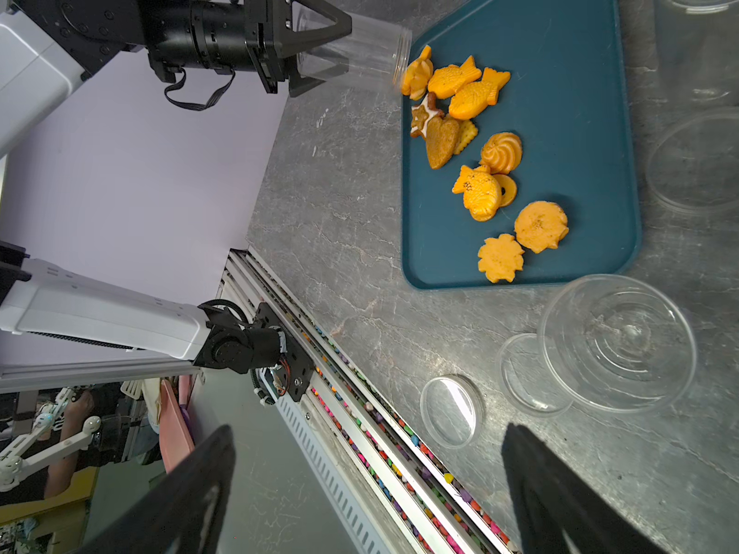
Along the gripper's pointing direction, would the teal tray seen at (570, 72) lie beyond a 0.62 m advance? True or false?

false

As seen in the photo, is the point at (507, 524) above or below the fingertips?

below

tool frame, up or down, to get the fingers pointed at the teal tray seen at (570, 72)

up

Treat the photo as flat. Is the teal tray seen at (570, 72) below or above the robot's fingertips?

above

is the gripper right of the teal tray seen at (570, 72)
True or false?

false

